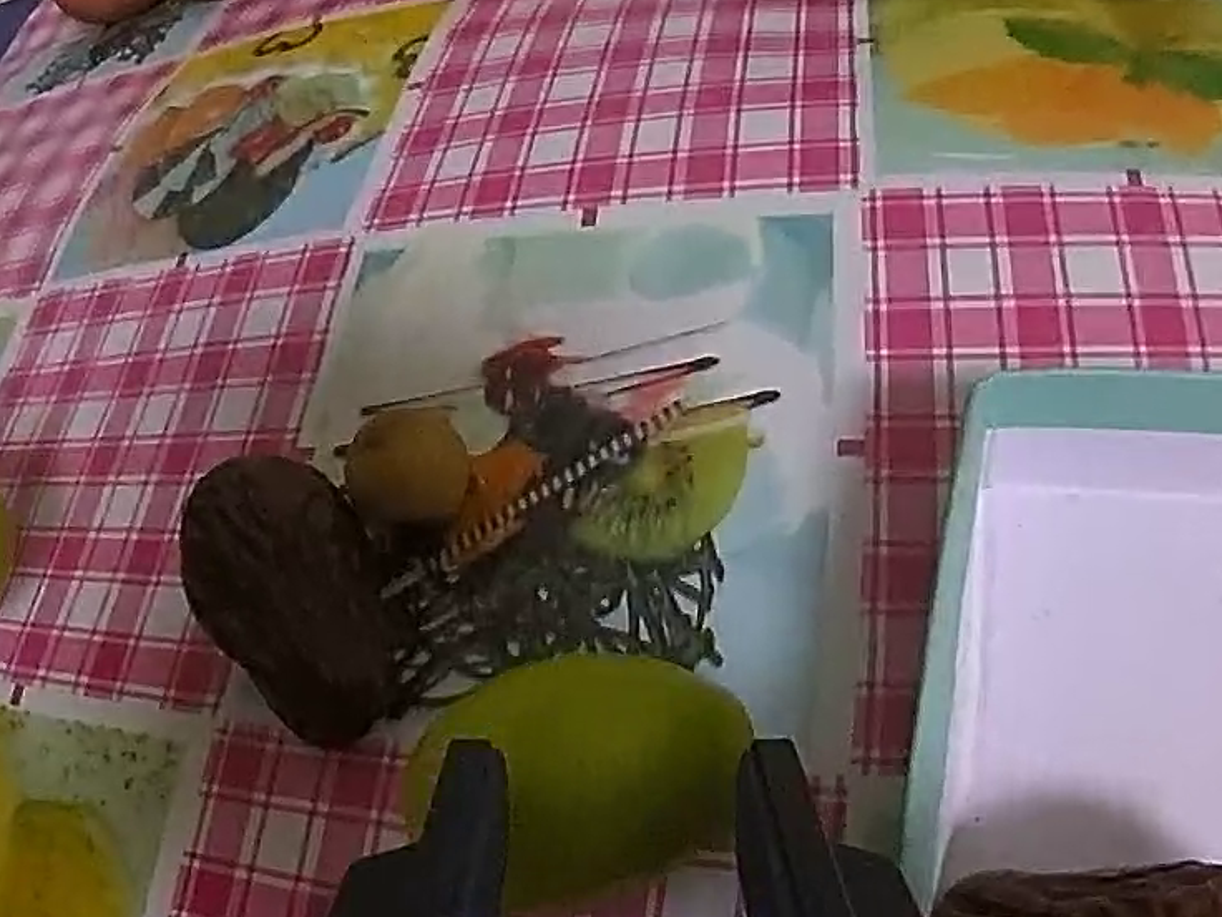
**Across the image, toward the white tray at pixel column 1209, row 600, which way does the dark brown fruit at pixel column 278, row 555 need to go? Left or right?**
right

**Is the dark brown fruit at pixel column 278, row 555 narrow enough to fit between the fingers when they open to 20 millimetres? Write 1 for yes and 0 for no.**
0

